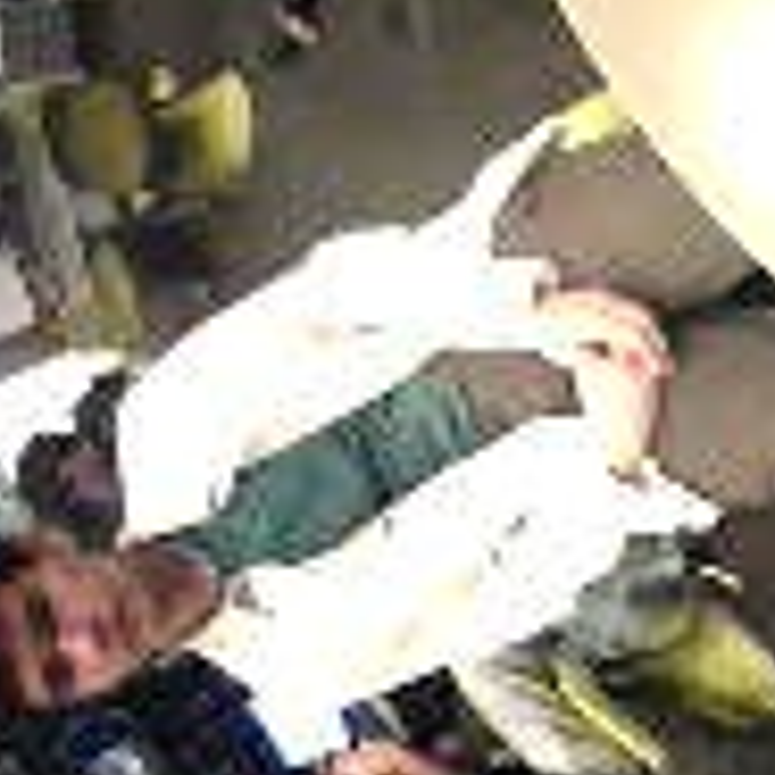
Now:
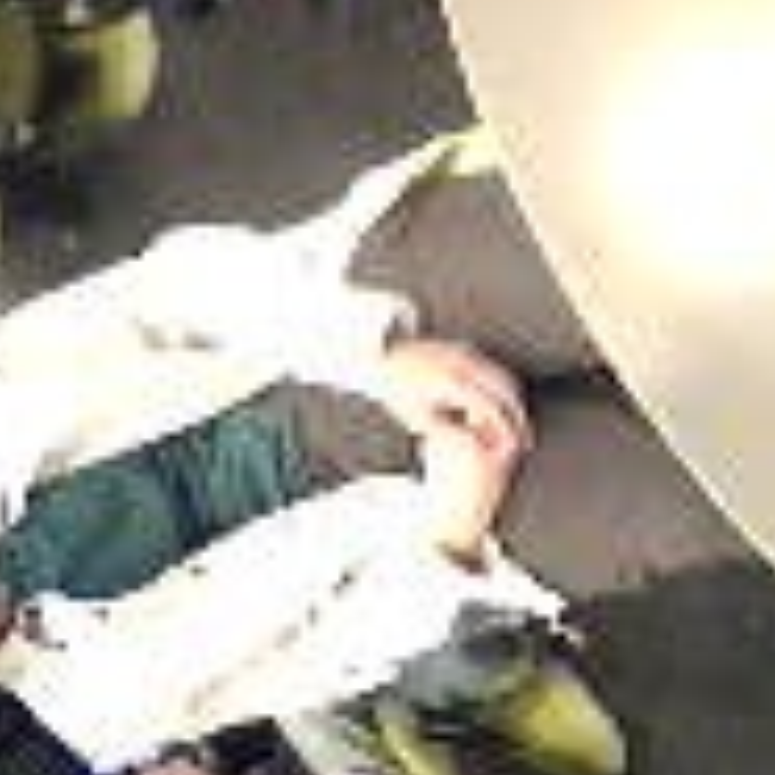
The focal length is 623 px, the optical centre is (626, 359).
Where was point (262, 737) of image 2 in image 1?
[447, 699]
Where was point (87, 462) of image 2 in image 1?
[283, 444]
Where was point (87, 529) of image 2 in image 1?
[288, 502]
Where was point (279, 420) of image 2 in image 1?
[446, 384]
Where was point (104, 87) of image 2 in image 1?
[208, 144]
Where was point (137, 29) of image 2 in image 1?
[229, 87]
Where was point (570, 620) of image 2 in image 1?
[725, 553]
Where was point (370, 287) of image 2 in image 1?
[511, 255]
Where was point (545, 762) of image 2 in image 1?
[715, 707]
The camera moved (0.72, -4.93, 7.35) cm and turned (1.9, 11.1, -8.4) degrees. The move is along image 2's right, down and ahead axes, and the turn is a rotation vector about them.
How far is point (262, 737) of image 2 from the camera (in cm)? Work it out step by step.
Match in image 1: (447, 699)
Lens distortion: too large to triangulate
Depth by eye ≈ 109.4 cm
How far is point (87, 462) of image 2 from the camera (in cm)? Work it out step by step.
Match in image 1: (283, 444)
Lens distortion: too large to triangulate
Depth by eye ≈ 46.2 cm
